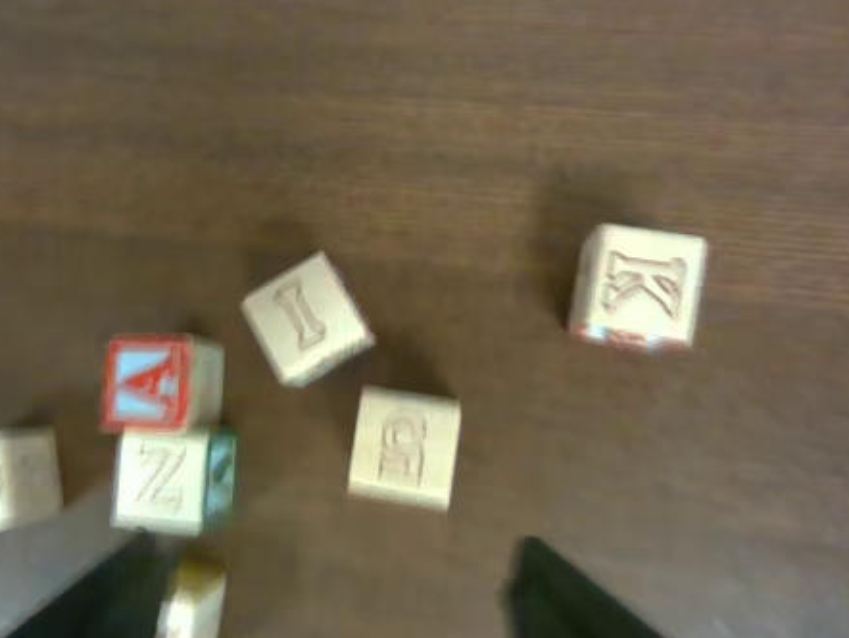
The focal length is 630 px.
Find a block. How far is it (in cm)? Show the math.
Position in the image: (308, 323)
Edges: (262, 347), (350, 296)
Size in the image = sqrt((350 - 262)^2 + (347 - 296)^2) = 102 px
True size ≈ 3.2 cm
Distance from the camera = focal length * true size / size in the image = 630 * 3.2 / 102 = 19.8 cm
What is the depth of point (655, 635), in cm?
6.4
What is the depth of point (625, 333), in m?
0.182
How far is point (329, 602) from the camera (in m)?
0.217
